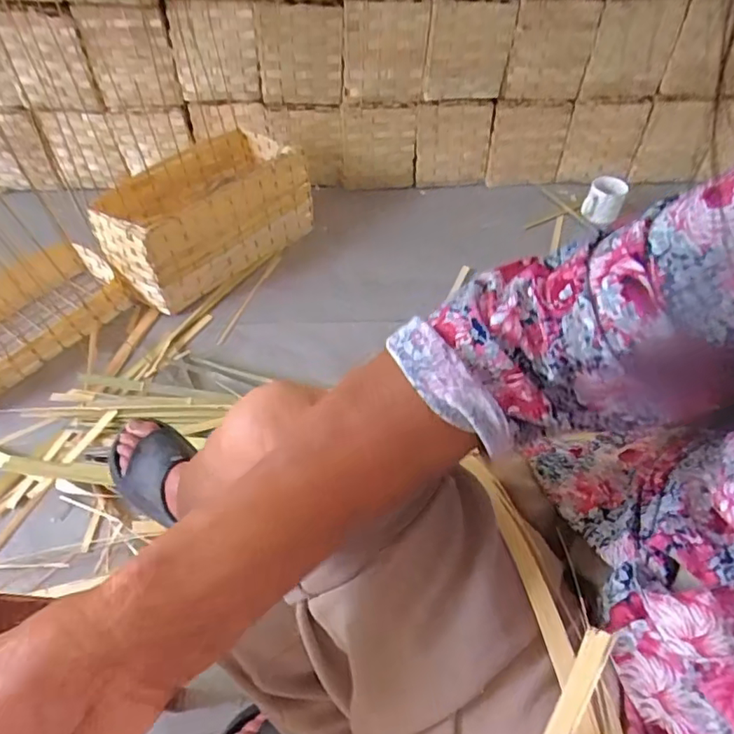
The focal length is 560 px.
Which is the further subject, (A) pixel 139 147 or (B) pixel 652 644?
(A) pixel 139 147

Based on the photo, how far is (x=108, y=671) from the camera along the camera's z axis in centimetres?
20.9

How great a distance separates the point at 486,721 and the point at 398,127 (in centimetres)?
127.3

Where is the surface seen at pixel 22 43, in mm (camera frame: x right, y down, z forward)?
(-731, -687, 1181)

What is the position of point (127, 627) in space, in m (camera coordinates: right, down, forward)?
(-0.091, 0.099, 0.212)

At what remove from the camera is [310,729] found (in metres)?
0.43

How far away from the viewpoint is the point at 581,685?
0.700 ft

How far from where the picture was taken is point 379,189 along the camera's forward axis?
1398 mm

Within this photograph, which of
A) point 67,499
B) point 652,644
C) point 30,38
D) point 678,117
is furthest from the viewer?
point 678,117

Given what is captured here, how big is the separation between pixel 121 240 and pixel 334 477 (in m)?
0.98

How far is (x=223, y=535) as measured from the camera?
233 millimetres

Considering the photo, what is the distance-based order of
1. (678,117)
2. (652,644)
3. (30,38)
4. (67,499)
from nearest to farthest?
(652,644) < (67,499) < (30,38) < (678,117)

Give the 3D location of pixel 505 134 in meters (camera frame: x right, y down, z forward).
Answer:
(0.327, -0.551, 1.318)

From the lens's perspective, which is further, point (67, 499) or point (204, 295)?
point (204, 295)

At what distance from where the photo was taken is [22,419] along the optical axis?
957mm

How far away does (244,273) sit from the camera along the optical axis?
4.001 ft

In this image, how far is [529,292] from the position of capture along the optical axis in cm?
26.6

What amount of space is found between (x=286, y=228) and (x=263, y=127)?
0.29 meters

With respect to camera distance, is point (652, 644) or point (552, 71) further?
point (552, 71)

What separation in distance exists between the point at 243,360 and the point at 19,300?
52.3 cm

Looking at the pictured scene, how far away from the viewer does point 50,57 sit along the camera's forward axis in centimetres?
121.2

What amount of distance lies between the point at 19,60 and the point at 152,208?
0.43m

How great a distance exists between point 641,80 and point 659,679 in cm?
134.2
